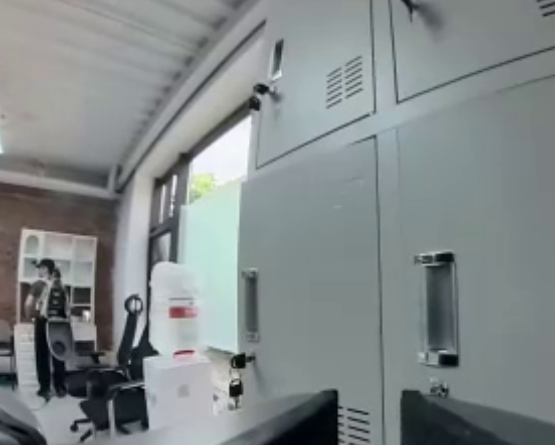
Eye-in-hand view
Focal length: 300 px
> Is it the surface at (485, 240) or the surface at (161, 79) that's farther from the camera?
Farther: the surface at (161, 79)
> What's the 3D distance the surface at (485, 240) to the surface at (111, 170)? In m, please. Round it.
Around 5.05 meters, point to point.
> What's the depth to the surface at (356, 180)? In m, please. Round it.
0.34 meters or so.
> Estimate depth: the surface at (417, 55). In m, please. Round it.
About 0.30 meters from the camera.
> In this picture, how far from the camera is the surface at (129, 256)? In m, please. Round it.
Maybe 3.65 meters.
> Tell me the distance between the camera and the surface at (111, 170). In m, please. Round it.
Close to 4.47 meters.
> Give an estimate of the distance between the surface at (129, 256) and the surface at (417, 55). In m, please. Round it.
I get 3.90 meters.
